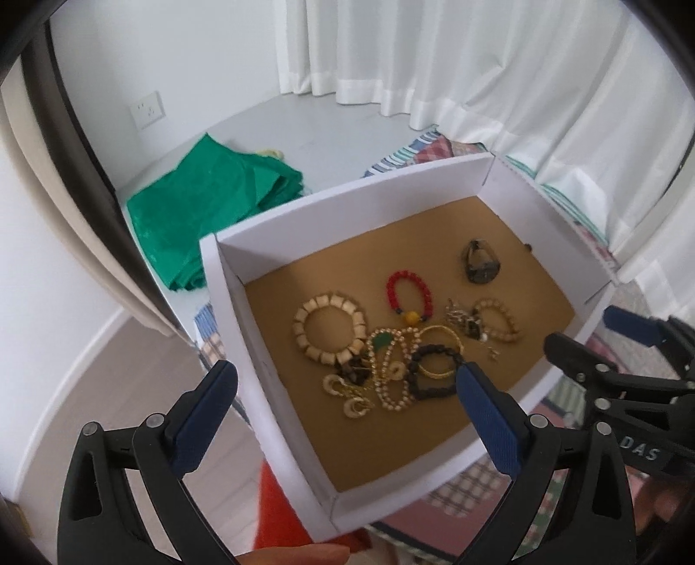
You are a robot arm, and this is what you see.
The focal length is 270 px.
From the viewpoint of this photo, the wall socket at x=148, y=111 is forty-five centimetres away.
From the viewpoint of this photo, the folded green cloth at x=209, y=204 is forty centimetres away.
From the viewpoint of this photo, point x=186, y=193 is forty-two centimetres away.
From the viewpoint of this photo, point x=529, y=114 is thirty-eight centimetres away.
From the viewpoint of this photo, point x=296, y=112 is sixty-five centimetres away.
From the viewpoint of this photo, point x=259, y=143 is fifty-six centimetres away.
